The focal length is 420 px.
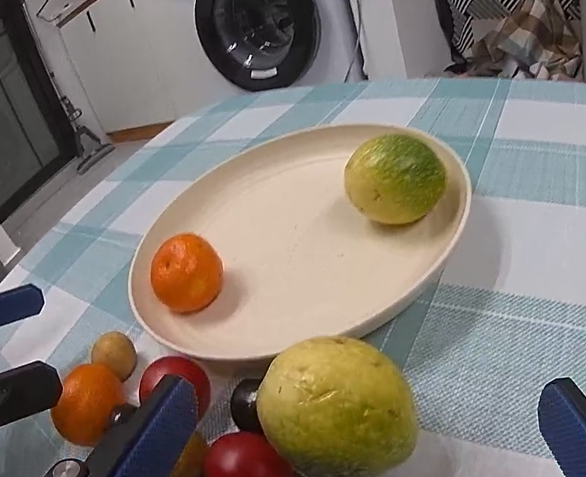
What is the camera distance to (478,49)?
1.328 meters

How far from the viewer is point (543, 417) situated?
92 millimetres

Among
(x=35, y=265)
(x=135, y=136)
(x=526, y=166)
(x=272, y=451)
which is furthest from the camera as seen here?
(x=135, y=136)

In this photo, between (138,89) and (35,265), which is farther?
(138,89)

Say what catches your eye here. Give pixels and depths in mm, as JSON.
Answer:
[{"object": "yellow-green fruit", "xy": [395, 179], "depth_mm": 192}, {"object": "cream plate", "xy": [278, 218], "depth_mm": 265}, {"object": "big yellow fruit", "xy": [337, 408], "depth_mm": 106}]

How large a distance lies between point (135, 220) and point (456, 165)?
0.880 ft

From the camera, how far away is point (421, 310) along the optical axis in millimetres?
178

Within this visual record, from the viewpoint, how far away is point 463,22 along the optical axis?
4.306 ft

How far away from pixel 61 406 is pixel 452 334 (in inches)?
6.98

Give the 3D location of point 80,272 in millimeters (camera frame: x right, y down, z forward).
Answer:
(-180, 25, 319)

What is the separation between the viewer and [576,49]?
106.7 centimetres

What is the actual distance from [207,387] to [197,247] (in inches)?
2.93

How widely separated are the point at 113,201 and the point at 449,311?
1.160 ft

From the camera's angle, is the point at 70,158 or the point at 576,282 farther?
the point at 70,158

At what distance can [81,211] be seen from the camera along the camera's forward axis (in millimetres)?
428

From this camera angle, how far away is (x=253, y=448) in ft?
0.411

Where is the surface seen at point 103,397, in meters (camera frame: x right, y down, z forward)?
(-0.088, 0.068, 0.166)

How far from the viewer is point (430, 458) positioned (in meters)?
0.125
